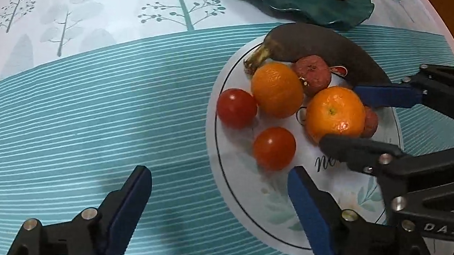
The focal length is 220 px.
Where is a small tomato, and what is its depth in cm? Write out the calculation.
Position in the image: (273, 148)
Edges: (265, 129), (284, 168)
Size in the image = sqrt((284 - 265)^2 + (168 - 129)^2) = 43 px
True size: about 2.8 cm
Distance = focal length * true size / size in the image = 220 * 2.8 / 43 = 14.3 cm
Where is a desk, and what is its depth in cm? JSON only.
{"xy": [73, 101], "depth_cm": 15.3}
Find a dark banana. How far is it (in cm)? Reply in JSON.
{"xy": [324, 47], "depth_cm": 16.6}
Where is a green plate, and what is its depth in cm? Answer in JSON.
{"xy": [356, 7], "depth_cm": 22.1}
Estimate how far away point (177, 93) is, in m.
0.165
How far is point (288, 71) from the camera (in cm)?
14.2
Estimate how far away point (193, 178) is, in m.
0.144
